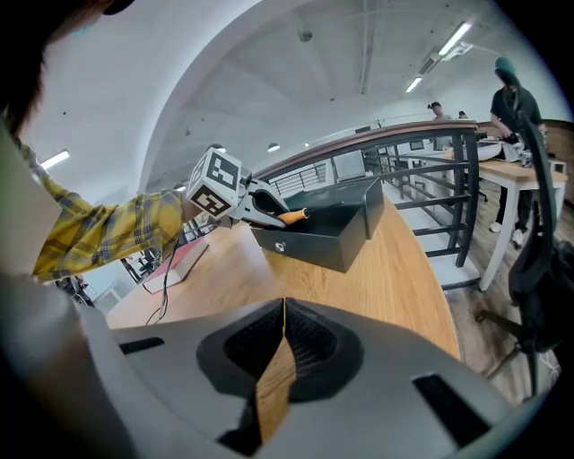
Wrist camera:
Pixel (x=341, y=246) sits 16cm from the camera.
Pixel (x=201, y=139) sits 317cm from the camera.
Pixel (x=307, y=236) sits 19cm from the camera.
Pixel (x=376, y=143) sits 52cm from the camera.
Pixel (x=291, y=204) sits 35cm from the camera.
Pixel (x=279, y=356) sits 10cm from the camera.
